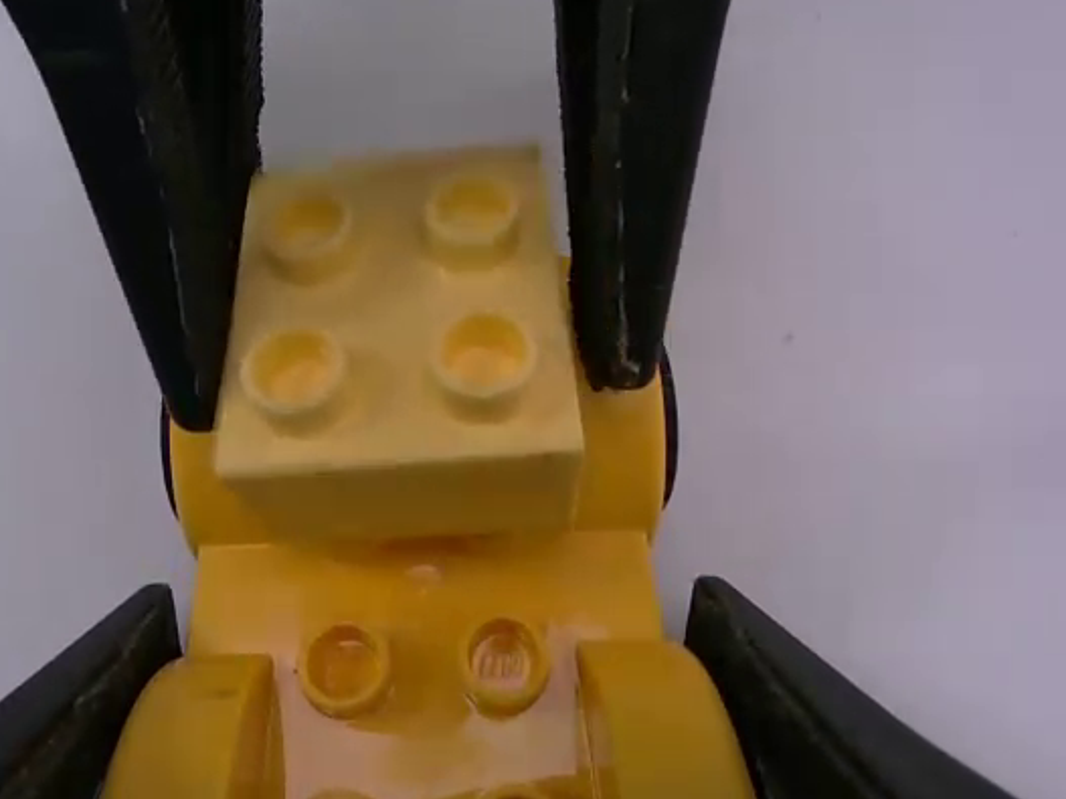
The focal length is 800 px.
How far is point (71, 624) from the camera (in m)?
0.107
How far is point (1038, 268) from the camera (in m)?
0.135
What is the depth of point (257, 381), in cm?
7.5
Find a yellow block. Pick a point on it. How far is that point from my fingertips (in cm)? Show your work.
Where the fingertips would meet: pixel (437, 630), depth ≈ 9.5 cm
Yellow block: pixel (197, 753), depth ≈ 6.8 cm
Ahead = object depth - fingertip depth = 6.8 - 9.5 = -2.7 cm
Right of the fingertips ≈ -2.1 cm
Down from the fingertips ≈ 0.1 cm
Total distance = √(ahead² + right² + down²) = √((-2.7)² + (-2.1)² + 0.1²) = 3.4 cm
